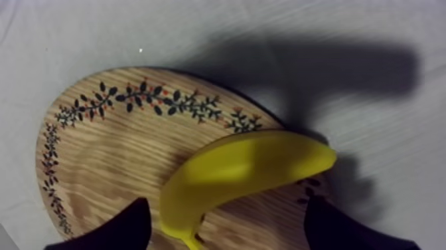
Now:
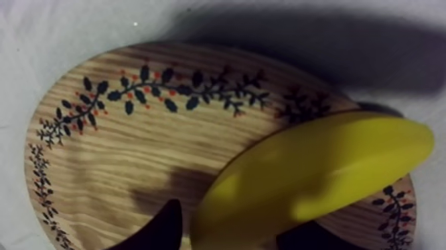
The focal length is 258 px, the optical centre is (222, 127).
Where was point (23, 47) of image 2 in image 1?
[53, 48]
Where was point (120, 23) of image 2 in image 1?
[130, 48]
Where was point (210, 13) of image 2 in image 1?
[189, 51]
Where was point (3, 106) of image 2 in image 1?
[26, 89]
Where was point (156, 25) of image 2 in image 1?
[154, 54]
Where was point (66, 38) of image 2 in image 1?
[90, 49]
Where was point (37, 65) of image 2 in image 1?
[63, 64]
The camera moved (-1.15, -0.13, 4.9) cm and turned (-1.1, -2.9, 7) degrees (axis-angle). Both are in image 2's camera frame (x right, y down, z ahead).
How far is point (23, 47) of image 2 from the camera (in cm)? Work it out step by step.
Same point in image 1: (53, 48)
Lens distortion: too large to triangulate
Depth by eye ≈ 9.9 cm
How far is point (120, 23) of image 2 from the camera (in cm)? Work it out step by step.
Same point in image 1: (130, 48)
Lens distortion: too large to triangulate
Depth by eye ≈ 8.7 cm
